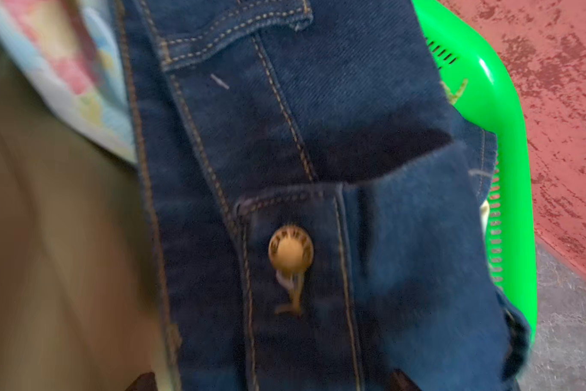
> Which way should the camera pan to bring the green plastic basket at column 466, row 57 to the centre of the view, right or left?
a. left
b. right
b
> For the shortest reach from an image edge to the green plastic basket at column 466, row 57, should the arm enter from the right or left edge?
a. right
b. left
a
